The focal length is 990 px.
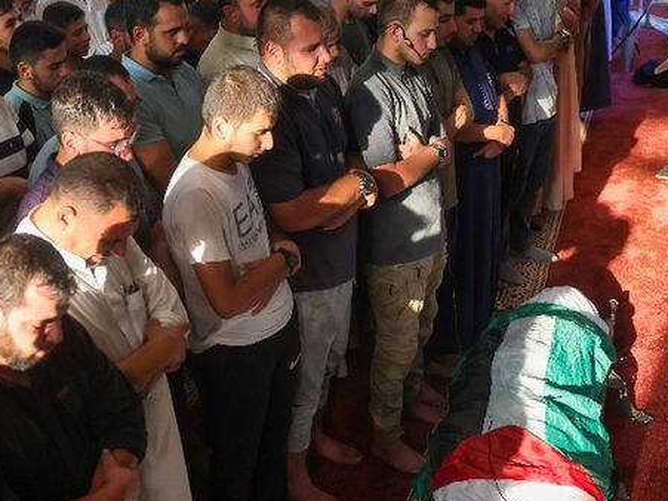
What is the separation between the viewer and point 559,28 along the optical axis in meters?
5.42

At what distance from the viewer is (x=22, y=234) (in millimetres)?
1998

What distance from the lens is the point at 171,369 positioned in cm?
251

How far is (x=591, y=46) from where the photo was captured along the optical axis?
7143 millimetres

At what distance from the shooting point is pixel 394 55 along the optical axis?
3.58 metres

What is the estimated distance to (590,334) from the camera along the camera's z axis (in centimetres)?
402

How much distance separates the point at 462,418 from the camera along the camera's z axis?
11.5 feet

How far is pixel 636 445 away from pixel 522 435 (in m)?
0.84

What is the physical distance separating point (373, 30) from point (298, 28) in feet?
6.87

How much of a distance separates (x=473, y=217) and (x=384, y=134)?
95cm

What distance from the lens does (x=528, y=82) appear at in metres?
4.78

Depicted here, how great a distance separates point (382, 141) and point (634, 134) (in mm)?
4270

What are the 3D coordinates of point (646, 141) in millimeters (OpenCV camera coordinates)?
(2169, -763, 7117)

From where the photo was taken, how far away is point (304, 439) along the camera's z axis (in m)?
3.48

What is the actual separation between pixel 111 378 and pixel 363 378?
2.29 metres

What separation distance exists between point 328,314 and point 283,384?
0.37 m

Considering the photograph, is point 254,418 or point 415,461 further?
point 415,461

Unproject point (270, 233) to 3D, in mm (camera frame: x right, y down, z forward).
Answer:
(-201, -54, 3094)

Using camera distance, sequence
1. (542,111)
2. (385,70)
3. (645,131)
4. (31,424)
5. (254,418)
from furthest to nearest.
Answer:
(645,131), (542,111), (385,70), (254,418), (31,424)

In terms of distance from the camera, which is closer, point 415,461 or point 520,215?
point 415,461

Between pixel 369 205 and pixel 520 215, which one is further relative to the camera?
pixel 520 215

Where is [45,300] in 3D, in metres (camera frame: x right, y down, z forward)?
(-0.57, 0.10, 1.91)

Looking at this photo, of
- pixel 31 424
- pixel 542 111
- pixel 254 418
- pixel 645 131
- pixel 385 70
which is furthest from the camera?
pixel 645 131
